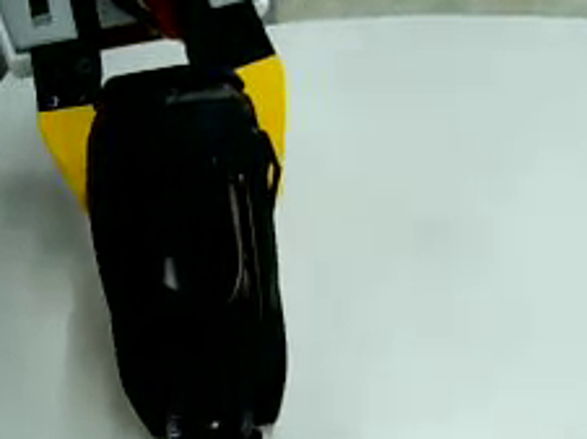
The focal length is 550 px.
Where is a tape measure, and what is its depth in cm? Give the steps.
Pixel: (188, 253)
Edge pixels: (103, 285), (279, 278)
Apparent size = √((279 - 103)² + (285 - 278)²) = 176 px
Real size ≈ 4.7 cm
Depth = focal length · real size / apparent size = 550 · 4.7 / 176 = 14.7 cm
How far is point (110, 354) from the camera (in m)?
0.185
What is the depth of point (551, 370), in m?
0.156
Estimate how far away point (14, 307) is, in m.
0.206
